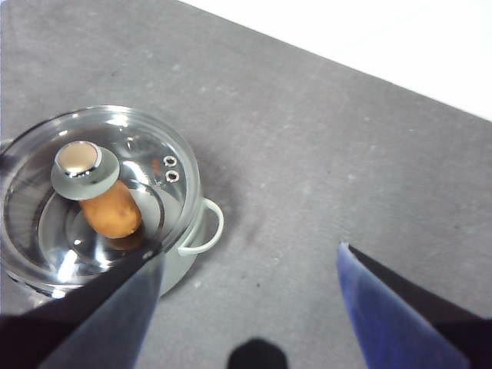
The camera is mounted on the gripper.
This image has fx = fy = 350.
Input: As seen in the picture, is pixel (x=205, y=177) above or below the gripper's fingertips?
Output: Above
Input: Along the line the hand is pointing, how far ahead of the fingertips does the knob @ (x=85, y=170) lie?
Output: 21.5 cm
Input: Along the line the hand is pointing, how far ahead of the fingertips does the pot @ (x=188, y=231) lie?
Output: 23.2 cm
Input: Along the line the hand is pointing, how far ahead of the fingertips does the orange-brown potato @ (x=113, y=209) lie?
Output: 26.6 cm
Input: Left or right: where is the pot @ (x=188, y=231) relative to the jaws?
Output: Left
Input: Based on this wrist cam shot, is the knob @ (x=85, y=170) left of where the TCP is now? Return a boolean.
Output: True
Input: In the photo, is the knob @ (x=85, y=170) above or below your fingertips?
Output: Above
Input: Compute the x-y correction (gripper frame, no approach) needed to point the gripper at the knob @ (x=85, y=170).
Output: Left 16.6 cm, down 4.1 cm
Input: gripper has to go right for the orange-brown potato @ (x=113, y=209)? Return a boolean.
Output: False
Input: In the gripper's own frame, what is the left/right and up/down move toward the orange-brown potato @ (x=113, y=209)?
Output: Left 16.7 cm, down 10.9 cm
